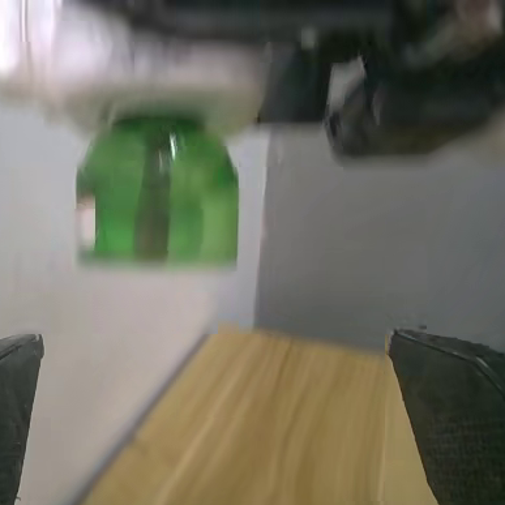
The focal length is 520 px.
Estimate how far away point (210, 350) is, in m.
0.552
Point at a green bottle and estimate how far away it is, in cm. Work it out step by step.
Pixel: (157, 179)
Edge pixels: (157, 119), (157, 264)
Span in pixels = 264 - 119 = 145 px
Physical span: about 2.9 cm
Depth = focal length * physical span / span in pixels = 520 * 2.9 / 145 = 10.4 cm
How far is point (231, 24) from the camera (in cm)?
8.5
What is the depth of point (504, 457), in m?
0.068
